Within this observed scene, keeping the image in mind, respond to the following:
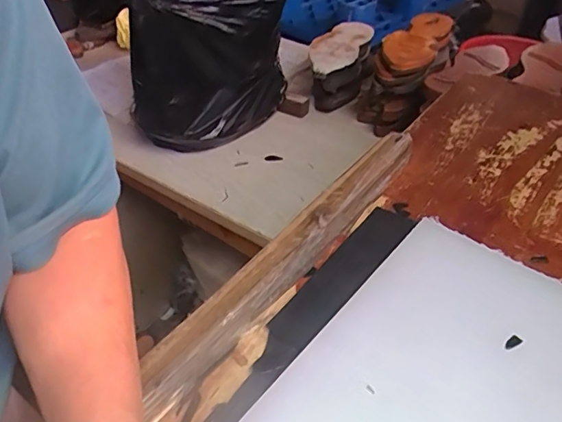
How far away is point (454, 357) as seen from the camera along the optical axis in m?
0.380

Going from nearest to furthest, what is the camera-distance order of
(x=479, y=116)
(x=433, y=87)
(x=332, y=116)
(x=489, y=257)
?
(x=489, y=257)
(x=479, y=116)
(x=433, y=87)
(x=332, y=116)

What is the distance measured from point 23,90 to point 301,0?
61.21 inches

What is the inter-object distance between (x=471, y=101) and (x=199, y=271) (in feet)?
2.756

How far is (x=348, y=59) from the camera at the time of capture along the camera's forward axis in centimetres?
104.2

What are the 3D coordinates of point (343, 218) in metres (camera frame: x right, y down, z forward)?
(0.064, 0.007, 0.516)

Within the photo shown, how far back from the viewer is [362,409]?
13.65 inches

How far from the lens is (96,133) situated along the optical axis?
1.141ft

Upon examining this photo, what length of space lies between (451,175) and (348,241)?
0.584ft

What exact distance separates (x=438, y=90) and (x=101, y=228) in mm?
745

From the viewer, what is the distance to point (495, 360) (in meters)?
0.379

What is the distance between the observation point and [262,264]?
448mm

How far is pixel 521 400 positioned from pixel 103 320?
29.5cm

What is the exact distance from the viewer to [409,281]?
433mm

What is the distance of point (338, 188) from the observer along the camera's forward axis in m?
0.538

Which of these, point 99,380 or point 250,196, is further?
point 250,196

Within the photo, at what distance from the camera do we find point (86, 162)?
1.122 ft

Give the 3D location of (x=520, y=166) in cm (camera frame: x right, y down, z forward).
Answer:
(29.0, -5.4, 60.3)

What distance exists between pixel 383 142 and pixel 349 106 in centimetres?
51.3

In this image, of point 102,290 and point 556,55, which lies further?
point 556,55

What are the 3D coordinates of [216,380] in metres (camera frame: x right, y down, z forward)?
(-0.050, 0.133, 0.389)

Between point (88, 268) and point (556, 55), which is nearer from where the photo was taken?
point (88, 268)

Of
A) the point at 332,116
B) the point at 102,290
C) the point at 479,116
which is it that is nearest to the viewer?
the point at 102,290
